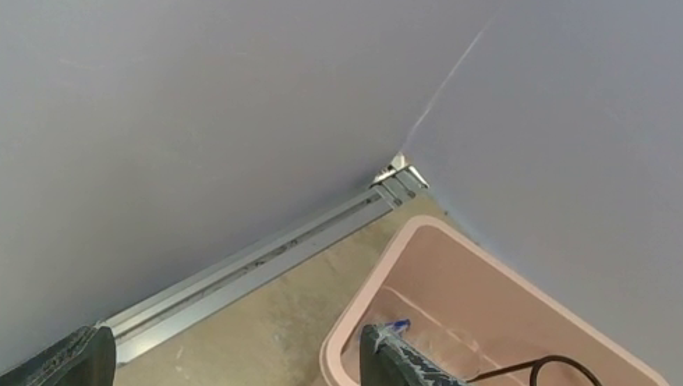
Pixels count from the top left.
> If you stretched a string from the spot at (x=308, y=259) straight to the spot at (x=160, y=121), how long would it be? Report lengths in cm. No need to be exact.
31cm
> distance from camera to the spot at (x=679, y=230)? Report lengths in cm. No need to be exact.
65cm
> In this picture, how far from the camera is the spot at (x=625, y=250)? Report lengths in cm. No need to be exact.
69cm
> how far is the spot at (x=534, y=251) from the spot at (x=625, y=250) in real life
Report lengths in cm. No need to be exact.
11cm
